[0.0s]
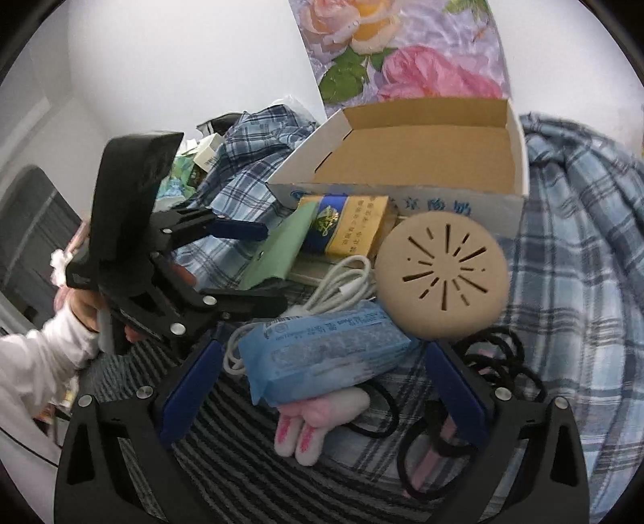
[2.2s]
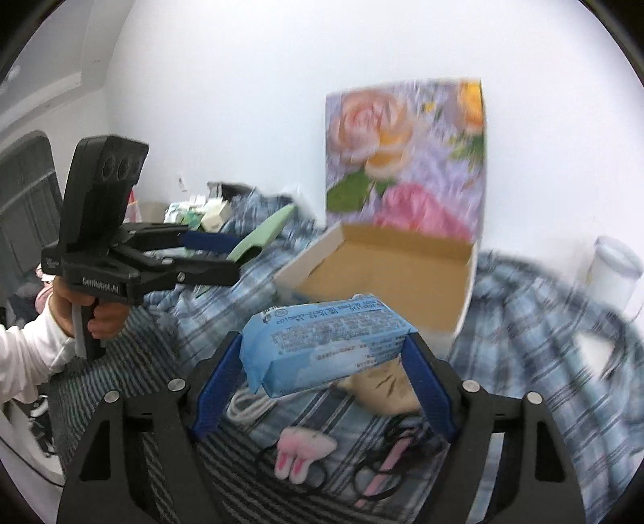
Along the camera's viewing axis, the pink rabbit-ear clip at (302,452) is 147 mm out.
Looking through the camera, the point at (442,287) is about 313 mm away.
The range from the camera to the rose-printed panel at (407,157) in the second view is 355 mm.
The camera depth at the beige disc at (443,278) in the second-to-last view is 122 mm.
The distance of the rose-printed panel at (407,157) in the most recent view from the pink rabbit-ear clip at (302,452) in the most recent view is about 408 mm.
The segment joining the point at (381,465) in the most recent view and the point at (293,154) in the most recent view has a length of 601 mm.
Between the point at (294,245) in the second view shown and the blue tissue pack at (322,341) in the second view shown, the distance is 378 mm.
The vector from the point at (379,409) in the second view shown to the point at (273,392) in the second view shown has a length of 139 mm.
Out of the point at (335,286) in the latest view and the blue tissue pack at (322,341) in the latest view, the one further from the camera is the point at (335,286) in the latest view.
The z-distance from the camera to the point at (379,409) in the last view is 180 mm.
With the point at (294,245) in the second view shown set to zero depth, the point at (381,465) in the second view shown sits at -309 mm.
